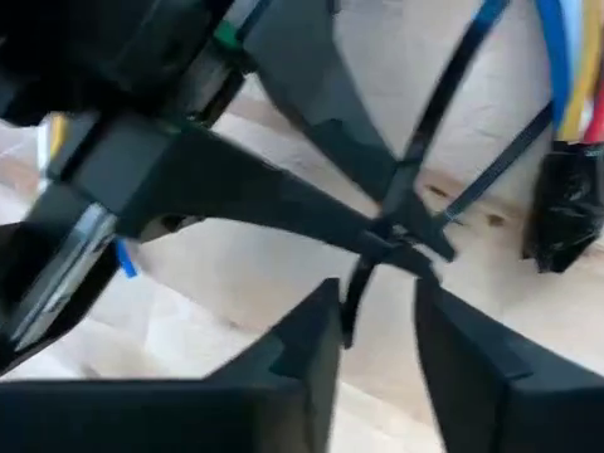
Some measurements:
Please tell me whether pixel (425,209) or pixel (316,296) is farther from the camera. pixel (425,209)
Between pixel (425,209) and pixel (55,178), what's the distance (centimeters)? 9.5 centimetres
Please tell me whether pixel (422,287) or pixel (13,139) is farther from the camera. pixel (13,139)
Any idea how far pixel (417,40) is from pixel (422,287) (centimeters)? 8.6 centimetres
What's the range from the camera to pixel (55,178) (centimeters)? 9.9 centimetres
